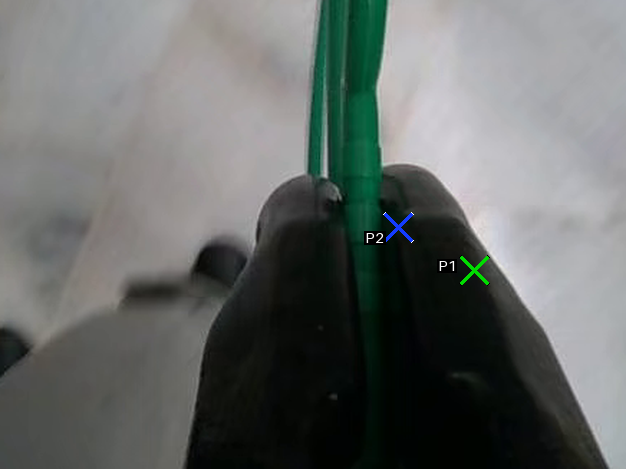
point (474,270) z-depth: 0.07 m
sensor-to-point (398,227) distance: 0.07 m
